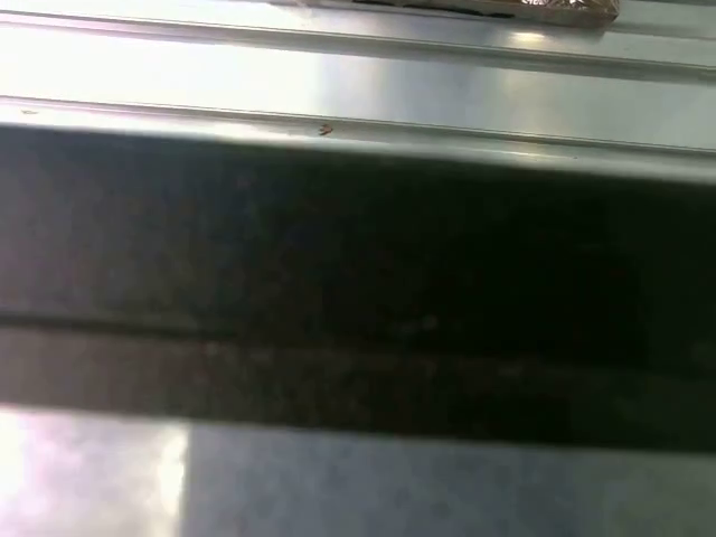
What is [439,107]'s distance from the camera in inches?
7.96

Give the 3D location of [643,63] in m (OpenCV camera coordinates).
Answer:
(0.134, -0.097, 0.203)

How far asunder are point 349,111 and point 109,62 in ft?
0.366

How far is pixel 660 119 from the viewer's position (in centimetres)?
20.2

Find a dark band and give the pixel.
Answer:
(358, 281)

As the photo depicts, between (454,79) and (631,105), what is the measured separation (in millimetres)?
82

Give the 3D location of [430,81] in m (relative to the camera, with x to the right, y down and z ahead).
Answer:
(0.034, -0.088, 0.202)

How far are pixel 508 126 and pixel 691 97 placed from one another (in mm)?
86

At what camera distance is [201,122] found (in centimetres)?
20.0

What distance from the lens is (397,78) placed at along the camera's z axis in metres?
0.202

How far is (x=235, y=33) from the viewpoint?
20.1 centimetres

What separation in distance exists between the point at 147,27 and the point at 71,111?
0.052 meters

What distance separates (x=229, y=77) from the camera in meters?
0.201

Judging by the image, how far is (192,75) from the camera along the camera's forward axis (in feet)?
0.657

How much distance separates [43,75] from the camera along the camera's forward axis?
7.81 inches
